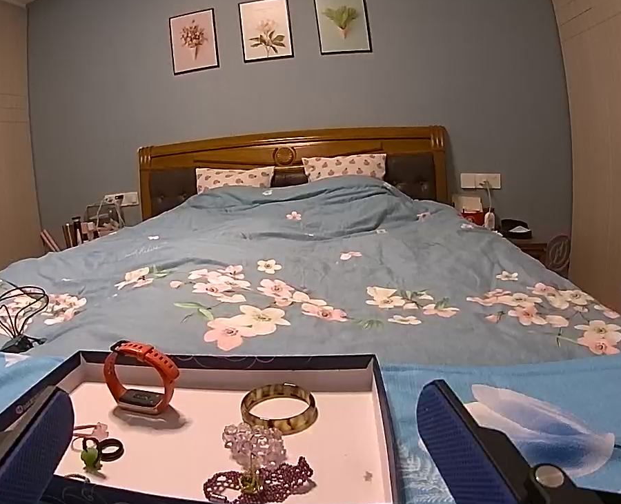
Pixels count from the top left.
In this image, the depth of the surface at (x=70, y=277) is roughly 1.107 m.
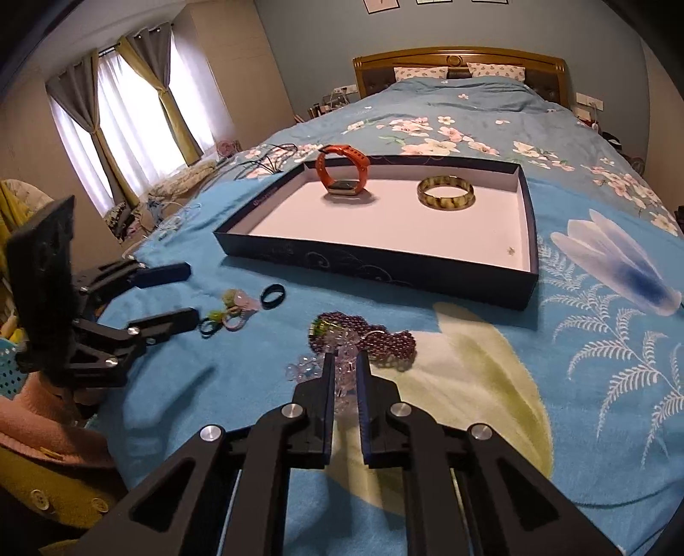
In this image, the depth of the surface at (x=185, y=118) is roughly 1.780 m.
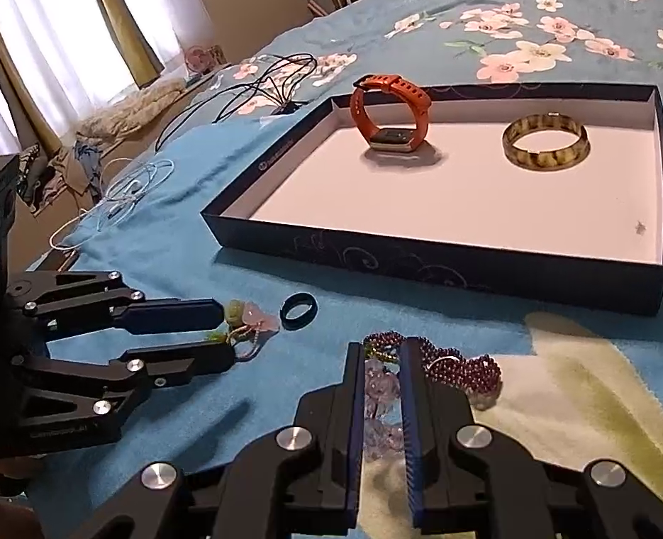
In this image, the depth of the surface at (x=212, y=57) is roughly 2.425 m.
